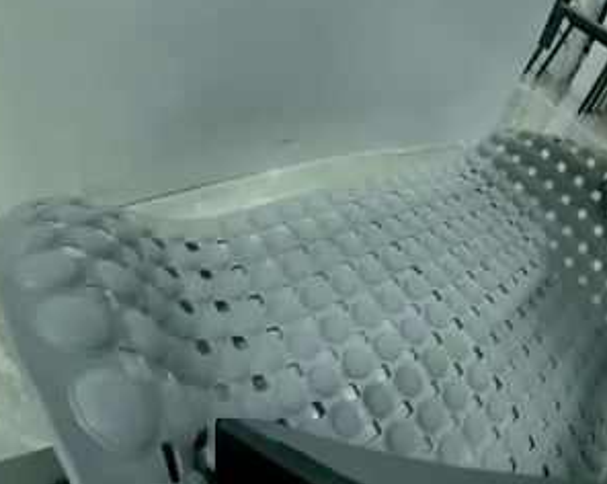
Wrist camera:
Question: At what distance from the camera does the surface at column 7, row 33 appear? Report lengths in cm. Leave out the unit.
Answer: 10.5

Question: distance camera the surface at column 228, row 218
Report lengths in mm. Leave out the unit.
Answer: 256

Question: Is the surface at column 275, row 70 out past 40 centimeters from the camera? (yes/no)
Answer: No

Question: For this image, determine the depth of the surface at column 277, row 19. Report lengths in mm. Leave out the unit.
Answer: 203

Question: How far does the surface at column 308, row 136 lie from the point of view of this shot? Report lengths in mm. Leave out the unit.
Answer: 312

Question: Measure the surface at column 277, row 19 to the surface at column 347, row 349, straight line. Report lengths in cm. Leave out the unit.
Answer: 23.7

